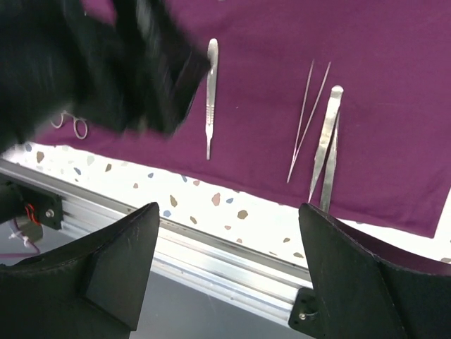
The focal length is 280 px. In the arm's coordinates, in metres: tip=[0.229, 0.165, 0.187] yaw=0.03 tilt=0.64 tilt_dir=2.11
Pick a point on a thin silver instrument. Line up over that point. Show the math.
Thin silver instrument: at (213, 49)
Going straight down, the gripper lands at: (285, 142)
Error right in the picture ≈ -0.082 m
Error up in the picture ≈ 0.098 m
Picture right, in the arm's axes = (cos(yaw), sin(yaw)) = (cos(0.03), sin(0.03)) = (1.000, 0.030)
Picture up, in the arm's axes = (-sin(yaw), cos(yaw)) = (-0.030, 1.000)
Move = error right × picture right + error up × picture up = -0.082 × (1.000, 0.030) + 0.098 × (-0.030, 1.000) = (-0.085, 0.096) m
New position = tip + move = (0.229, 0.165) + (-0.085, 0.096) = (0.144, 0.261) m
Distance to move = √((-0.085)² + 0.096²) = 0.128 m
Lined up to begin with (within 0.02 m)? 0.128 ≥ 0.02, so no
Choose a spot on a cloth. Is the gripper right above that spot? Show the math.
Cloth: at (387, 49)
Going straight down, the gripper lands at: (285, 142)
Error right in the picture ≈ 0.087 m
Error up in the picture ≈ 0.091 m
Picture right, in the arm's axes = (cos(yaw), sin(yaw)) = (cos(0.03), sin(0.03)) = (1.000, 0.030)
Picture up, in the arm's axes = (-sin(yaw), cos(yaw)) = (-0.030, 1.000)
Move = error right × picture right + error up × picture up = 0.087 × (1.000, 0.030) + 0.091 × (-0.030, 1.000) = (0.084, 0.094) m
New position = tip + move = (0.229, 0.165) + (0.084, 0.094) = (0.313, 0.259) m
Distance to move = √(0.084² + 0.094²) = 0.126 m
Lined up (within 0.02 m)? 0.126 ≥ 0.02, so no
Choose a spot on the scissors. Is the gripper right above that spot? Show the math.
Scissors: at (75, 128)
Going straight down, the gripper lands at: (285, 142)
Error right in the picture ≈ -0.301 m
Error up in the picture ≈ 0.000 m
Picture right, in the arm's axes = (cos(yaw), sin(yaw)) = (cos(0.03), sin(0.03)) = (1.000, 0.030)
Picture up, in the arm's axes = (-sin(yaw), cos(yaw)) = (-0.030, 1.000)
Move = error right × picture right + error up × picture up = -0.301 × (1.000, 0.030) + 0.000 × (-0.030, 1.000) = (-0.301, -0.009) m
New position = tip + move = (0.229, 0.165) + (-0.301, -0.009) = (-0.072, 0.156) m
Distance to move = √((-0.301)² + (-0.009)²) = 0.301 m
Lined up (within 0.02 m)? 0.301 ≥ 0.02, so no
